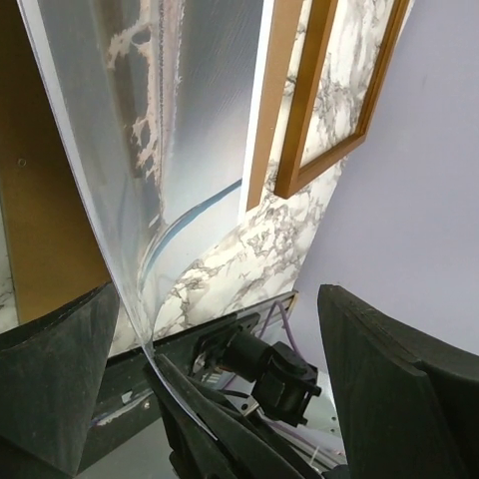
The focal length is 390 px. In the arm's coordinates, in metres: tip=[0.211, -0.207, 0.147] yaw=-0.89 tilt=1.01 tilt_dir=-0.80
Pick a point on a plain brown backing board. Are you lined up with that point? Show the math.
Plain brown backing board: at (56, 259)
Going straight down, the gripper lands at: (9, 183)
Error right in the image ≈ 0.005 m
Error up in the image ≈ -0.063 m
Image right, in the arm's axes = (cos(yaw), sin(yaw)) = (cos(-0.89), sin(-0.89)) = (0.629, -0.777)
Image up, in the arm's axes = (-sin(yaw), cos(yaw)) = (0.777, 0.629)
Move = error right × image right + error up × image up = 0.005 × (0.629, -0.777) + (-0.063) × (0.777, 0.629) = (-0.046, -0.044) m
New position = tip + move = (0.211, -0.207) + (-0.046, -0.044) = (0.165, -0.251) m
Distance to move = √((-0.046)² + (-0.044)²) = 0.064 m
Lined up (within 0.02 m)? 0.064 ≥ 0.02, so no
